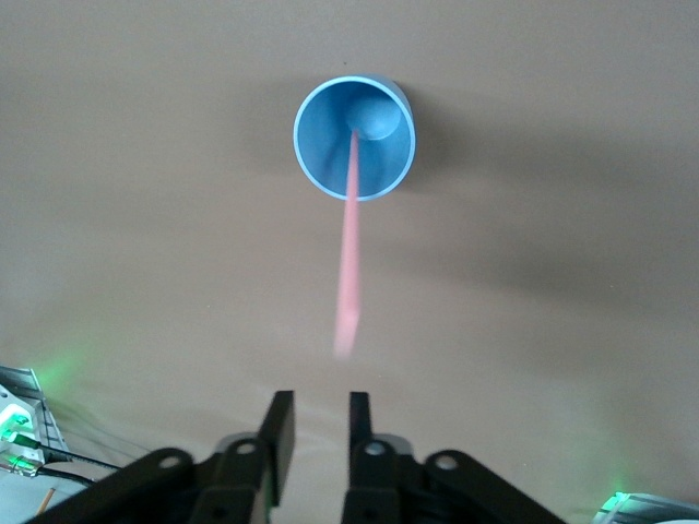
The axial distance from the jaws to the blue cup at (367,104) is 8.3 in.
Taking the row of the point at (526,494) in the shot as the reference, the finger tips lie above it.
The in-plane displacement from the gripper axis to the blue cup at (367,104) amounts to 1.0 in to the right and 6.7 in up.
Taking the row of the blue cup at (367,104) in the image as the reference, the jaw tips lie below it.
